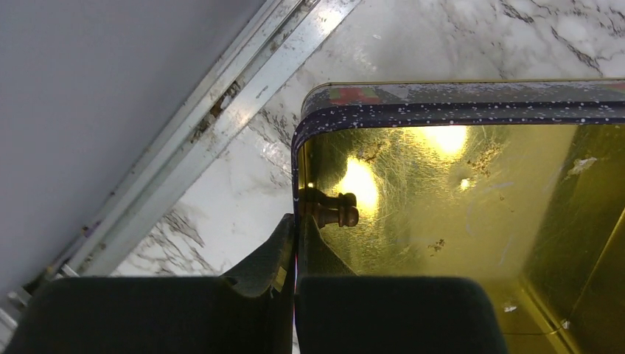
the spot at [303, 132] camera distance (millimetres): 111
proximity winner the spot at [82, 144] vs the spot at [155, 247]: spot at [82, 144]
camera depth of the spot at [215, 108] (millimetres): 250
camera-to-spot at [242, 18] distance (millimetres): 227
estimated 3D distance, the spot at [545, 62] to the spot at [303, 132] (millimetres): 158
depth to the spot at [545, 62] (millimetres): 179
